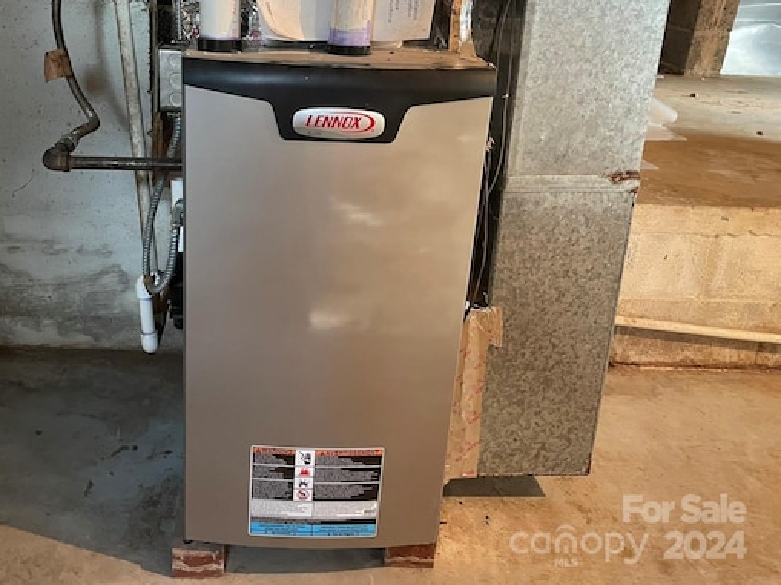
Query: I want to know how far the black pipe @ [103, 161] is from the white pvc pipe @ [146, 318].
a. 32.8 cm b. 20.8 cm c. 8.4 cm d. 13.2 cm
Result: a.
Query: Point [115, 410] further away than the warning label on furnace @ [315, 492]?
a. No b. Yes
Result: b.
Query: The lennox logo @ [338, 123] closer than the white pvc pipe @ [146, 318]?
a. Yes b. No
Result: a.
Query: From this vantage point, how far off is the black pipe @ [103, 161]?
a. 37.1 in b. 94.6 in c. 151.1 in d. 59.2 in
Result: b.
